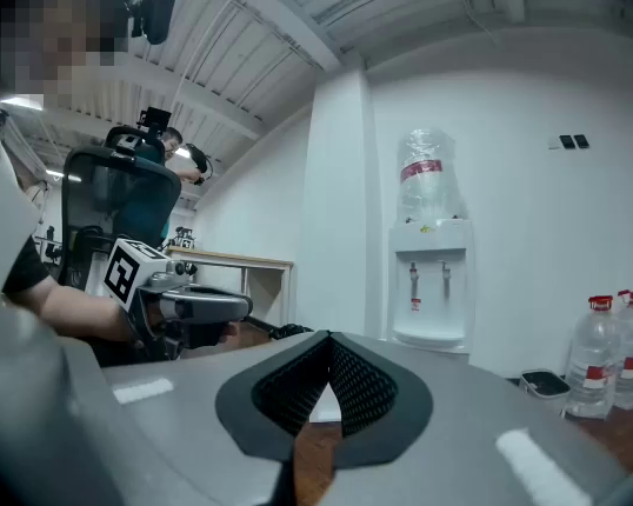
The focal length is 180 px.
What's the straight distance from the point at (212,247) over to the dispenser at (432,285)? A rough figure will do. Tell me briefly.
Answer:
Looks like 391 cm.
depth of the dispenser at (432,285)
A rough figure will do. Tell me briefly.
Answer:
Somewhere near 55 cm.
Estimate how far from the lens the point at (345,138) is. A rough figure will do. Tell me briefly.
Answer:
About 111 cm.
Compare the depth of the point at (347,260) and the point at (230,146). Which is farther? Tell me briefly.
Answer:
the point at (230,146)
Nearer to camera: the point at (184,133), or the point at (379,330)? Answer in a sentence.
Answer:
It's the point at (379,330).
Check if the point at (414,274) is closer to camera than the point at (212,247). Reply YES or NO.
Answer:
YES
